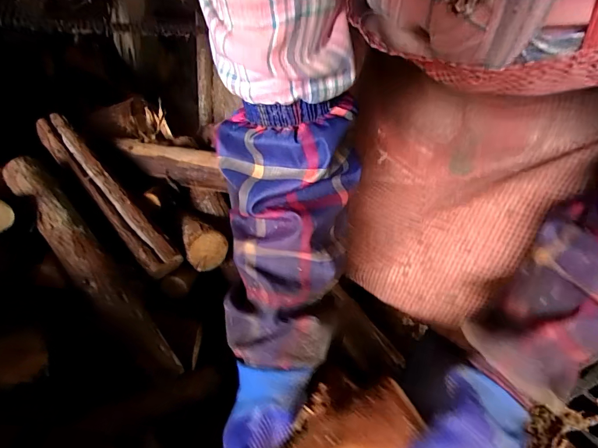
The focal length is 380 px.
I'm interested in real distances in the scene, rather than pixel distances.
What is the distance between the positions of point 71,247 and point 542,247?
73.3 centimetres

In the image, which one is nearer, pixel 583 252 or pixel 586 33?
pixel 586 33

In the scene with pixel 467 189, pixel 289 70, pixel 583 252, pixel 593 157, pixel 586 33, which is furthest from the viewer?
pixel 467 189

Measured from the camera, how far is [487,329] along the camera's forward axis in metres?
0.31

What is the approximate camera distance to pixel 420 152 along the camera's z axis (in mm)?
489

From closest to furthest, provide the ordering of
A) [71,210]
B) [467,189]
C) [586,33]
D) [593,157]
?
[586,33] < [593,157] < [467,189] < [71,210]

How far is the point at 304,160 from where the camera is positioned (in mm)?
292

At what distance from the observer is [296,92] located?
0.27 m

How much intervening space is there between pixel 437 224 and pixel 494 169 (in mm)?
86

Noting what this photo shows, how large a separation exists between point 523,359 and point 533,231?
17.9 cm

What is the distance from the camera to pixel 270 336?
326 millimetres

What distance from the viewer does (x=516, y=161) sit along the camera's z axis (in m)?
0.43

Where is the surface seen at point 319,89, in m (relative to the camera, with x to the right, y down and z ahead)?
(0.013, -0.095, 0.272)

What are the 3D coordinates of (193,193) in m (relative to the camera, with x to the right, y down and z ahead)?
(-0.287, -0.082, 1.005)

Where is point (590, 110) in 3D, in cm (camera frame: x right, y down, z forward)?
(28.5, -11.2, 40.2)

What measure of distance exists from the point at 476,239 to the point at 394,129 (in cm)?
16.8

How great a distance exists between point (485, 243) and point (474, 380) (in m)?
0.18

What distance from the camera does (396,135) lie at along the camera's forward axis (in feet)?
1.63

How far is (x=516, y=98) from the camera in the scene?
1.460 feet

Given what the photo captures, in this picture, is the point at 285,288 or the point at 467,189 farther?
the point at 467,189

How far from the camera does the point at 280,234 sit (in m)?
0.31

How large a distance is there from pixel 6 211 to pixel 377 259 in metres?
1.18
